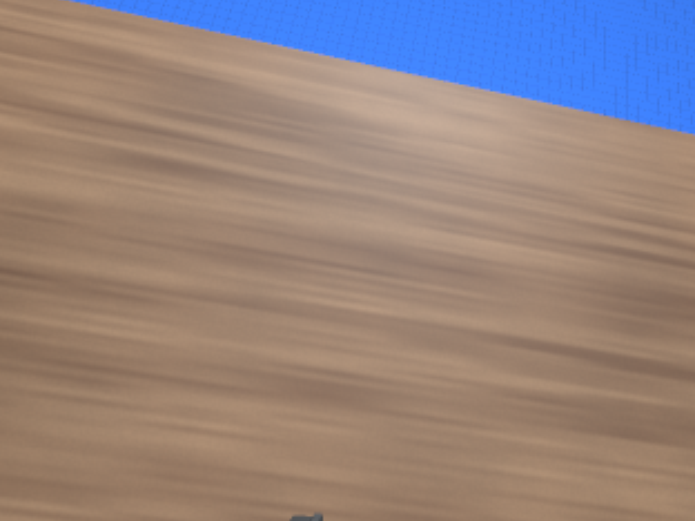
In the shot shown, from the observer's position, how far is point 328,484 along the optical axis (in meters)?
0.17

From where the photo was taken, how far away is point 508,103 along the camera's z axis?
228 millimetres

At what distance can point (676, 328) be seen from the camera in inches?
7.51

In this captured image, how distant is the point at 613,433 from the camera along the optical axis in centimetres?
17.6

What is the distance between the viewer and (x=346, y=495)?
16.7 centimetres

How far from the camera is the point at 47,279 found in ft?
0.63

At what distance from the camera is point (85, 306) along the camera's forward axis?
189 mm

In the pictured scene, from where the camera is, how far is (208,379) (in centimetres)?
18.0
